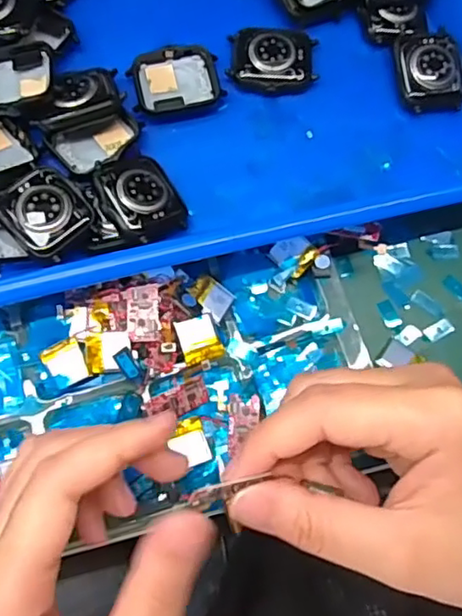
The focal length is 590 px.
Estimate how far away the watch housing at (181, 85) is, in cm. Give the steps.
Edge pixels: (132, 81), (220, 81)
Actual size ≈ 4.6 cm
Apparent size = 220 - 132 = 88 px
Depth = focal length * actual size / apparent size = 590 * 4.6 / 88 = 30.8 cm
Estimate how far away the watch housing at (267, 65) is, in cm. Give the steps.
Edge pixels: (228, 75), (316, 76)
Actual size ≈ 4.7 cm
Apparent size = sqrt((316 - 228)^2 + (76 - 75)^2) = 88 px
Depth = focal length * actual size / apparent size = 590 * 4.7 / 88 = 31.5 cm
